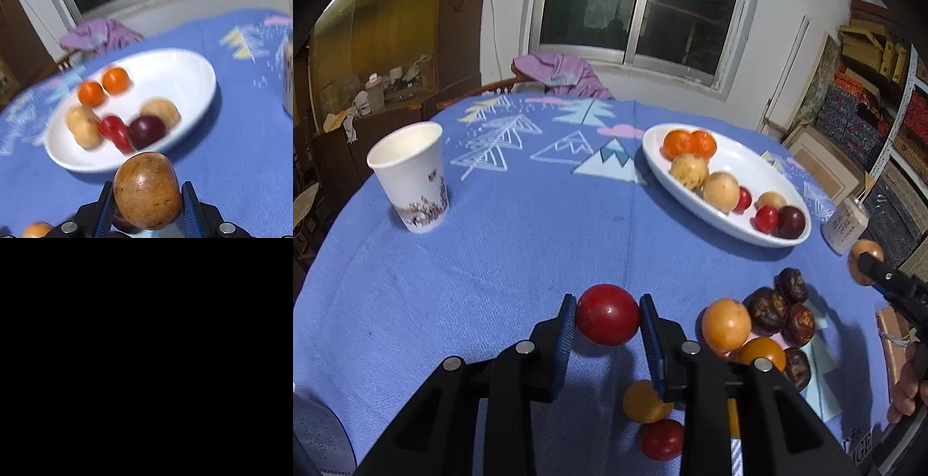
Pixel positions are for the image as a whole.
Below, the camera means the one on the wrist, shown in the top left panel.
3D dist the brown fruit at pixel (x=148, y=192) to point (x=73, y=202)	16.6 cm
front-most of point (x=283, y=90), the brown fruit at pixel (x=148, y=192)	the brown fruit at pixel (x=148, y=192)
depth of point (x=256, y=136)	20.6 cm
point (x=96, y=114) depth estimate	33.8 cm
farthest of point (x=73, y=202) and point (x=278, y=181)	point (x=73, y=202)
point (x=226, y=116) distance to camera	24.3 cm
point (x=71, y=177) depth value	26.1 cm
